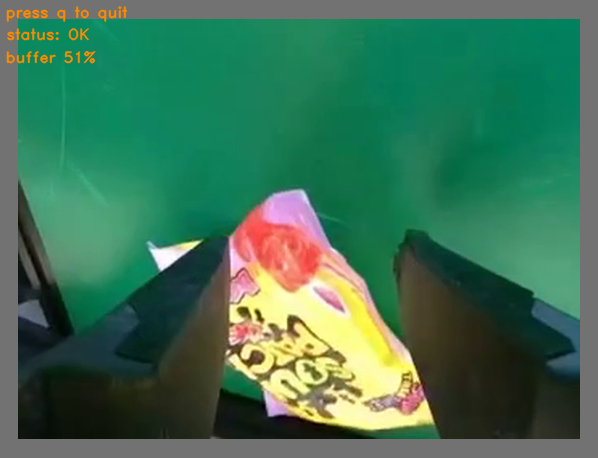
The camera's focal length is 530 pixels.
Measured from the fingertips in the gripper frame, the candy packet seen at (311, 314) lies 0.0 inches to the left, 0.9 inches down and 0.4 inches forward.
